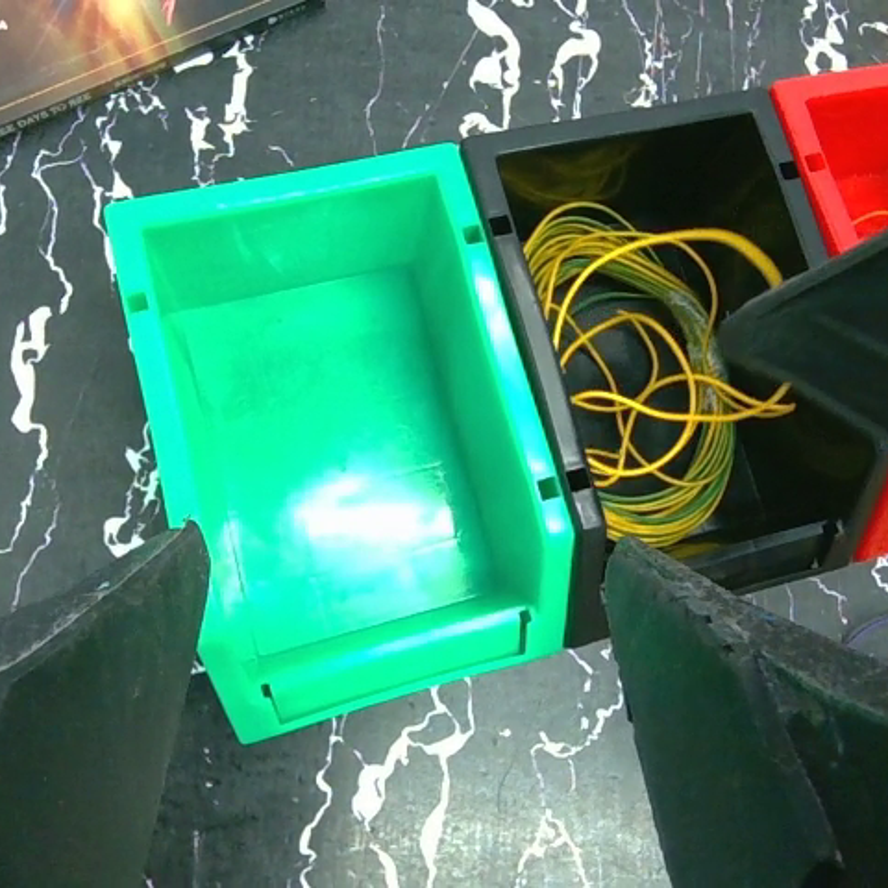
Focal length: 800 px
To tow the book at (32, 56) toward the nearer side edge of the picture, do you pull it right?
No
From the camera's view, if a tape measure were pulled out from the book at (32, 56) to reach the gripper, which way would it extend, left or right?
Right
